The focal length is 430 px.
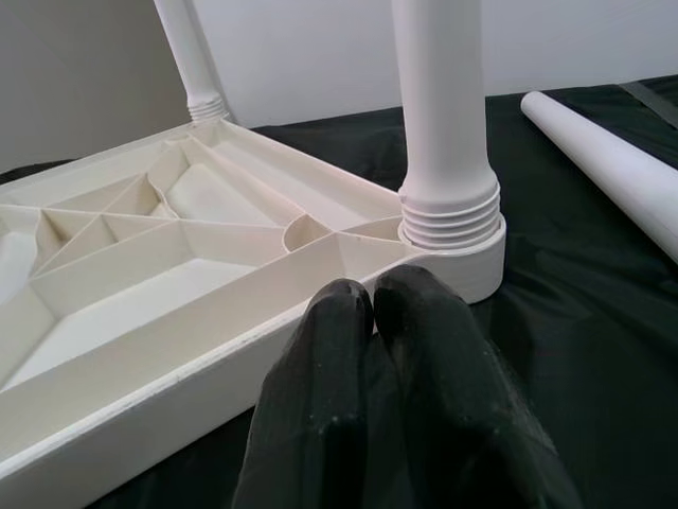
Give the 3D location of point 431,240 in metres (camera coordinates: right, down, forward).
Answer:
(0.044, -0.004, 0.202)

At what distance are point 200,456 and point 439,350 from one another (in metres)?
0.156

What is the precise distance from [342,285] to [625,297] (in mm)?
173

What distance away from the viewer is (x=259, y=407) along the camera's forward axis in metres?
0.064

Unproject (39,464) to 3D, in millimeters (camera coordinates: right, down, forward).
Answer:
(-105, 76, 151)

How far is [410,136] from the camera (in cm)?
19.5

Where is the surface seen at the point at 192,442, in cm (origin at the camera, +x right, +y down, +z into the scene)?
(-6.4, 8.5, 18.6)

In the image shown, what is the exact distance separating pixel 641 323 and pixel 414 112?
133mm

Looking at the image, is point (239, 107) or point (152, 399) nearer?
point (152, 399)

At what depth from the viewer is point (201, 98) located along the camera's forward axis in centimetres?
57.8

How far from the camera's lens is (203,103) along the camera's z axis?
57.9cm

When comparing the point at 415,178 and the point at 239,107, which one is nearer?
the point at 415,178

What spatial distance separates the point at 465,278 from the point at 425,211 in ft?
0.123

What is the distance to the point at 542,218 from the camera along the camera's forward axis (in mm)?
267

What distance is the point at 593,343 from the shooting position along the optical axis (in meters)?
0.181

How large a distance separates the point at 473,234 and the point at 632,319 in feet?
0.254

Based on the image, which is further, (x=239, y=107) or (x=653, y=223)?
(x=239, y=107)

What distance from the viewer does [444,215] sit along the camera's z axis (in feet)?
0.642

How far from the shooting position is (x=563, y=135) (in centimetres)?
31.3

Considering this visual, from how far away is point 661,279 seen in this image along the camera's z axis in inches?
8.02
